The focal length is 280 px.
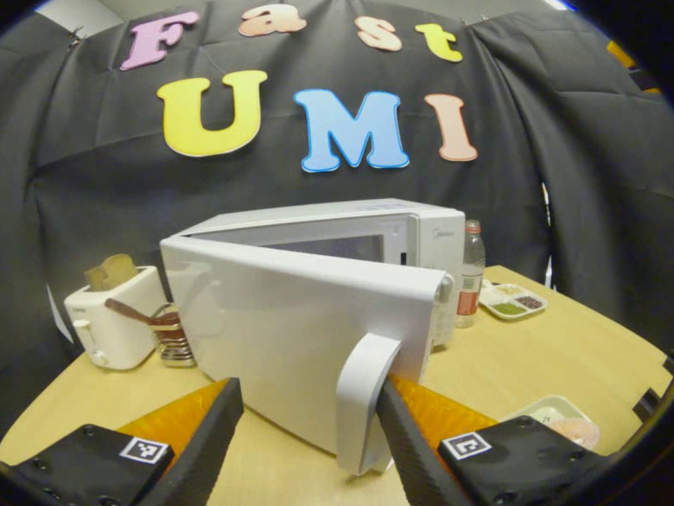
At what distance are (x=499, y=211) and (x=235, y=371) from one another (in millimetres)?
1098

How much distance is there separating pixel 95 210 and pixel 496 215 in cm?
142.4

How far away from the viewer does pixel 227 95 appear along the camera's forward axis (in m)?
0.691

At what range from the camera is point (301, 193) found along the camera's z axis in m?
0.811

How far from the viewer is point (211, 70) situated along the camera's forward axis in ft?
2.149

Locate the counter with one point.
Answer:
(554, 347)

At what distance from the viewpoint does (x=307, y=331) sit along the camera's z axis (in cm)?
18.2

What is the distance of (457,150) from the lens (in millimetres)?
905

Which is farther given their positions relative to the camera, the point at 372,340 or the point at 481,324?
the point at 481,324

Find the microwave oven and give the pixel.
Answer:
(355, 239)

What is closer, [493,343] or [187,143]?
[493,343]

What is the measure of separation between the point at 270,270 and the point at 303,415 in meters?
0.173

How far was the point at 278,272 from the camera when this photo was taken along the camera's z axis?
18.3 centimetres

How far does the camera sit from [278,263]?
0.185m

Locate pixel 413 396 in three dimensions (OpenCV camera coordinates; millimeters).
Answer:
(39, 77, 113)

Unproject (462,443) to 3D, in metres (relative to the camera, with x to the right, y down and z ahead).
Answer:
(0.046, 0.072, 0.065)

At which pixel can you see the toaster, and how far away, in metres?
(113, 321), 0.358 metres

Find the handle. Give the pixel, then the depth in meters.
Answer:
(368, 399), 0.122 meters

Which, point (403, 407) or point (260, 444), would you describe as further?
point (260, 444)

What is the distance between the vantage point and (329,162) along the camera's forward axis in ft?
2.664

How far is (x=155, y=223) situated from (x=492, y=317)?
0.933m
